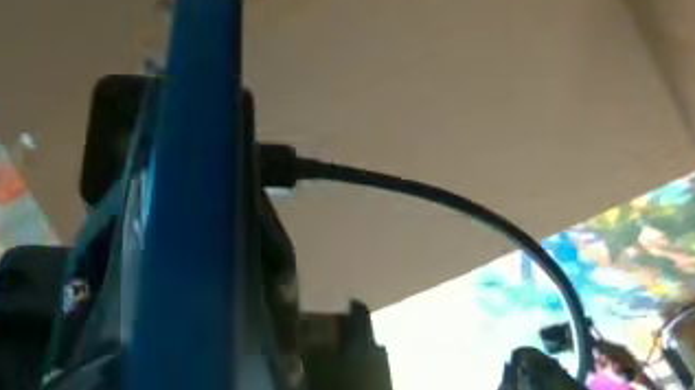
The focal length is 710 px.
[request] depth of the surface at (691, 33)
(in centimetres) Return JSON.
[reply] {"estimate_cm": 61.4}
[request] Ranking the surface at (656, 371) and the surface at (312, 288) by distance from the camera, which comes out farther? Return JSON.
[reply] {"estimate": "surface at (656, 371)"}
[request] Please identify which of the surface at (665, 294) and the surface at (397, 226) is nearest the camera. Return JSON.
[reply] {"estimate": "surface at (397, 226)"}
[request] In this picture, how far from the camera is the surface at (663, 246) (centimetres)? Return JSON.
[reply] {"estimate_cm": 260.0}
[request] Could you check if the surface at (584, 25) is closer to the camera than 40 centimeters? Return JSON.
[reply] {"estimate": false}
